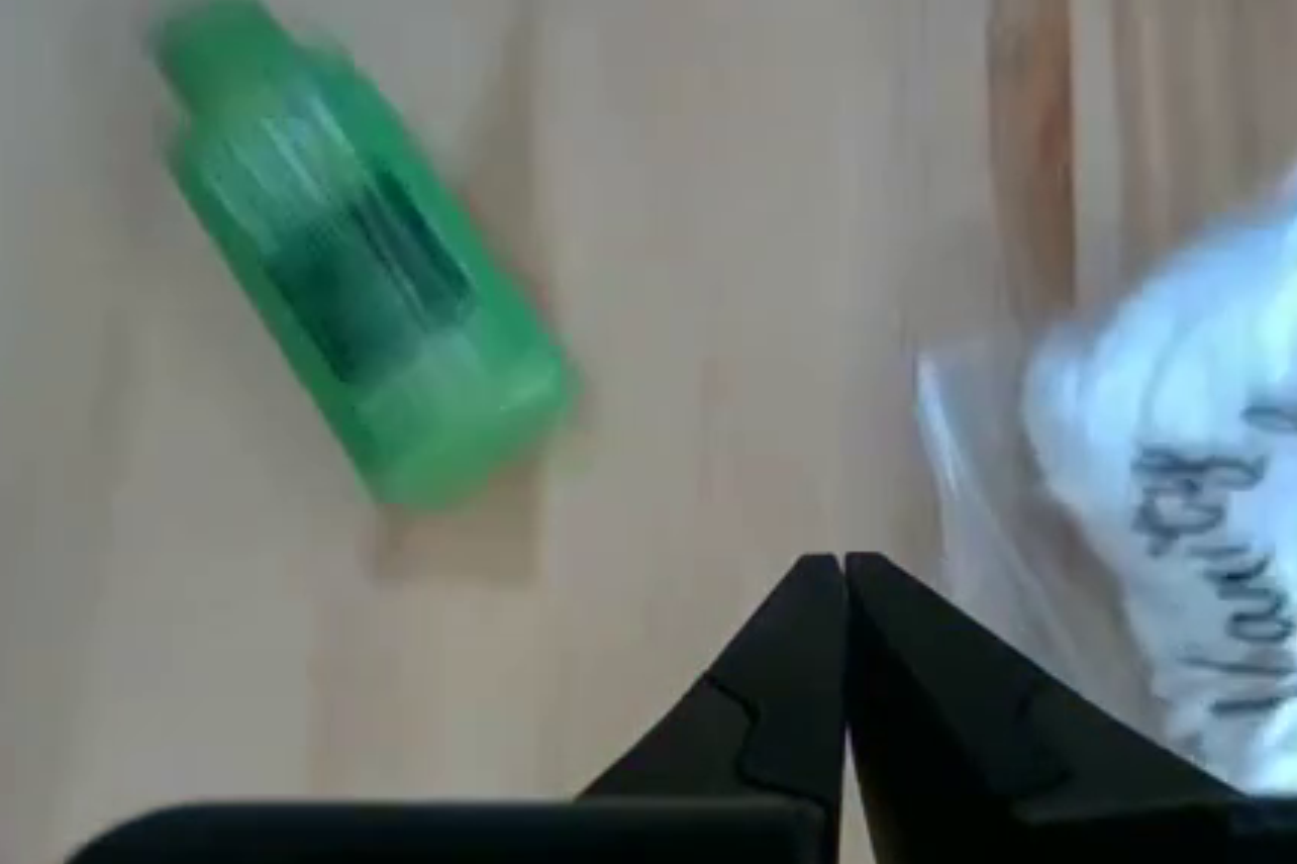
If the robot turned its wrist camera as little as possible so that the green tube ended up dead centre, would it turn left or right?
1: left 2: right
-> 1: left
To drag the green tube toward the centre of the photo, which way should it be pulled, right or left?
1: right 2: left
-> 1: right
